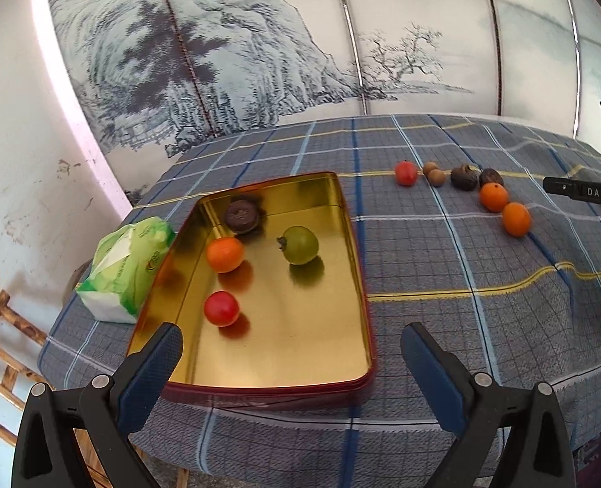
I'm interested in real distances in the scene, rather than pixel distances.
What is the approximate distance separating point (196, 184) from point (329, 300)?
0.383 meters

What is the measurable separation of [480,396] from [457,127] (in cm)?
60.0

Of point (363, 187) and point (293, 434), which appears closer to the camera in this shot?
point (293, 434)

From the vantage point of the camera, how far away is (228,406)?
15.2 centimetres

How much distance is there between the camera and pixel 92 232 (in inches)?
31.32

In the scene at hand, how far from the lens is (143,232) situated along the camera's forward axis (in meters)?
0.270

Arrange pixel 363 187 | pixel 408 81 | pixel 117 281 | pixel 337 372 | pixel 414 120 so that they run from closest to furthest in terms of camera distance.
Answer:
pixel 337 372
pixel 117 281
pixel 363 187
pixel 414 120
pixel 408 81

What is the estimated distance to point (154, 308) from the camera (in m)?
0.197

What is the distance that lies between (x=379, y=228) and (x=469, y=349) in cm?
15.7

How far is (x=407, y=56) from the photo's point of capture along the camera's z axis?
22.87 inches

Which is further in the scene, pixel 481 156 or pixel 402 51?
pixel 402 51

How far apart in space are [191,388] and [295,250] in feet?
0.477

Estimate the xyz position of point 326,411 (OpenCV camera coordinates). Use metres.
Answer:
(0.018, 0.111, 0.147)

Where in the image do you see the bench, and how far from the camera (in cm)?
[442, 258], 22.3 cm

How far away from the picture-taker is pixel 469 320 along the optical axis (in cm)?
17.0

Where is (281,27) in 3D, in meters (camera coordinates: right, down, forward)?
(-0.048, -0.619, 0.551)

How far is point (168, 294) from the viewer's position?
0.726 ft

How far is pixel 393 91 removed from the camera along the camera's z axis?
2.190 feet

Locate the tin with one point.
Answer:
(353,258)
